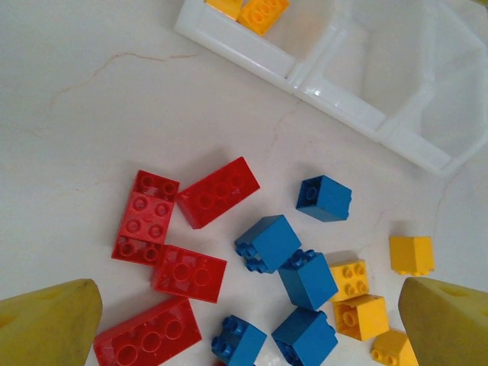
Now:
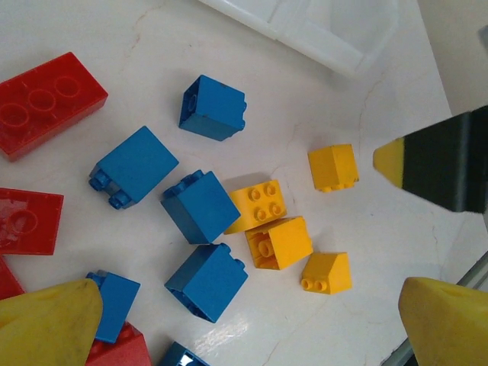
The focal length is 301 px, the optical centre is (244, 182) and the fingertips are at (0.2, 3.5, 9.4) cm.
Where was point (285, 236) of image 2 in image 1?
[369, 313]
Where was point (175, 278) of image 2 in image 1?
[282, 332]
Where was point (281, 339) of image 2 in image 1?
out of view
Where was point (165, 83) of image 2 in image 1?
[290, 172]
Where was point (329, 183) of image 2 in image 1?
[406, 268]
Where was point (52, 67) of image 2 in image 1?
[231, 167]
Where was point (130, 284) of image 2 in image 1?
[261, 335]
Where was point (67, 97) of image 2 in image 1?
[236, 189]
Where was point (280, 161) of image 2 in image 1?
[366, 242]
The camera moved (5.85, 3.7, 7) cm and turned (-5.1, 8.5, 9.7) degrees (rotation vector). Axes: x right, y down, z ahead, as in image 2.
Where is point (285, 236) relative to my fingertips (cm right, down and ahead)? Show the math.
Match in image 1: (369, 313)
Lens distortion: small
With the camera's turn undone = (369, 313) rotated by (5.1, -8.5, -9.7) degrees = (333, 259)
Shift in x = 333 − 285 = 48 px
Pixels from centre = 333 − 244 = 89 px
Depth = (focal length × move right − pixels from centre × move ahead) ÷ shift = (301 × 5.85 − 89 × 7) ÷ 48 = (1760.85 − 623) ÷ 48 = 1137.85 ÷ 48 = 23.7 cm
Right of the camera = (x − centre x) × depth ÷ focal length = (285 − 244) × 23.7 ÷ 301 = 3.2 cm
Down from the camera = (y − centre y) × depth ÷ focal length = (236 − 182) × 23.7 ÷ 301 = 4.3 cm
Offset = (right, down, depth) − fingertips = (3.2, 4.3, 23.7) − (0.2, 3.5, 9.4) = (3.0, 0.8, 14.3) cm
Between the fingers? no
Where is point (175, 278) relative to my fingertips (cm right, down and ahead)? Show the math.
Match in image 1: (282, 332)
Lens distortion: small
With the camera's turn undone = (282, 332) rotated by (5.1, -8.5, -9.7) degrees = (258, 294)
Shift in x = 258 − 175 = 83 px
Pixels from centre = 258 − 244 = 14 px
Depth = (focal length × move right − pixels from centre × move ahead) ÷ shift = (301 × 5.85 − 14 × 7) ÷ 83 = (1760.85 − 98) ÷ 83 = 1662.85 ÷ 83 = 20.0 cm
Right of the camera = (x − centre x) × depth ÷ focal length = (175 − 244) × 20.0 ÷ 301 = -4.6 cm
Down from the camera = (y − centre y) × depth ÷ focal length = (278 − 182) × 20.0 ÷ 301 = 6.4 cm
Offset = (right, down, depth) − fingertips = (-4.6, 6.4, 20.0) − (0.2, 3.5, 9.4) = (-4.8, 2.9, 10.6) cm
Between the fingers? no
